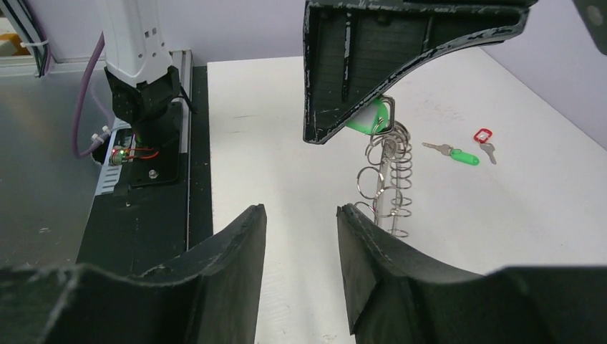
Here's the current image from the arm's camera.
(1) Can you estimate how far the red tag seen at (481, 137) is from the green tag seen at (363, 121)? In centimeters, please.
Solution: around 47.6 centimeters
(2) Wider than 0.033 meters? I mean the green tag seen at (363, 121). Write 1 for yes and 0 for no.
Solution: 0
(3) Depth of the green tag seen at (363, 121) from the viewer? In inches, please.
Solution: around 7.4 inches
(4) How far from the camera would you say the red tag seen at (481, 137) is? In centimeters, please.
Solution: around 56.3 centimeters
